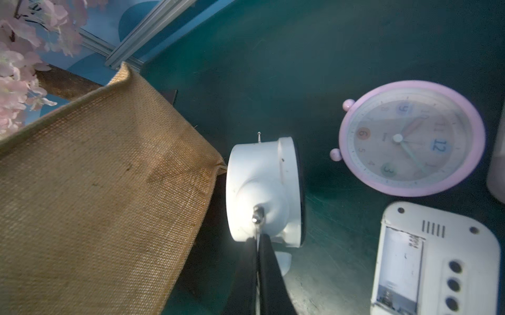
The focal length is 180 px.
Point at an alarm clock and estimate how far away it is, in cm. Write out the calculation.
Location: (413, 135)
Endpoints: (395, 195), (425, 81)
Span in the image = sqrt((425 - 395)**2 + (195 - 81)**2) = 118 px
True span ~ 8.3 cm
Distance = focal length * true span / span in the image = 180 * 8.3 / 118 = 12.7 cm
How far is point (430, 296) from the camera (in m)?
0.11
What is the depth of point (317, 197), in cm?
19.1
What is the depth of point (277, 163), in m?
0.11
